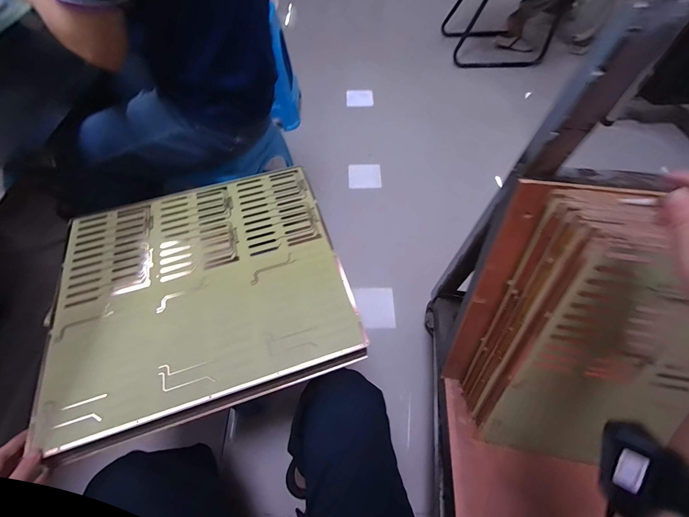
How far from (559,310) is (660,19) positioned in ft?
0.984

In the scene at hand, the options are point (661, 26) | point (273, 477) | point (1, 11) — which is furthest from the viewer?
point (273, 477)

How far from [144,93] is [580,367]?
973mm

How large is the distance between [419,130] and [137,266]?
242.1 cm

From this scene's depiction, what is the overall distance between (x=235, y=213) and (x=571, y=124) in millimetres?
553

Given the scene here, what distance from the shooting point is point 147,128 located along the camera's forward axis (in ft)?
2.096

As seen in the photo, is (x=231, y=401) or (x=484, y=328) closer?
(x=231, y=401)

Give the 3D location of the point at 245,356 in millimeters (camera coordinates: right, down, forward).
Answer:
(-154, 153, 457)

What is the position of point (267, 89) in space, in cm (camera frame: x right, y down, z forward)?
(-17.0, -37.1, 64.5)

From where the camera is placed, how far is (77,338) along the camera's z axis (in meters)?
0.476

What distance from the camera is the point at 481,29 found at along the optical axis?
1.880m

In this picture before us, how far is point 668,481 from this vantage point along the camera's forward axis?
227 mm

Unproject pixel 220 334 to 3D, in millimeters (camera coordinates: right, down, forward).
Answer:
(-200, 122, 474)

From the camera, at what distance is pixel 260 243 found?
563mm

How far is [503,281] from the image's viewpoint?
0.471m

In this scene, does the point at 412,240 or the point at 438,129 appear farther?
the point at 412,240

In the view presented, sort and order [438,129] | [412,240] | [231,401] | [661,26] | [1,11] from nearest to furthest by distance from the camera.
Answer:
[661,26] < [231,401] < [1,11] < [438,129] < [412,240]

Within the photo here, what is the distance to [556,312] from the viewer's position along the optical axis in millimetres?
383

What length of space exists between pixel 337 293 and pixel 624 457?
37.1cm

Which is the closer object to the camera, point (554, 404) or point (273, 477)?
point (554, 404)

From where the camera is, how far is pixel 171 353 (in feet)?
1.504

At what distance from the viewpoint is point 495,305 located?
0.496 m

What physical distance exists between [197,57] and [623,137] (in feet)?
6.347
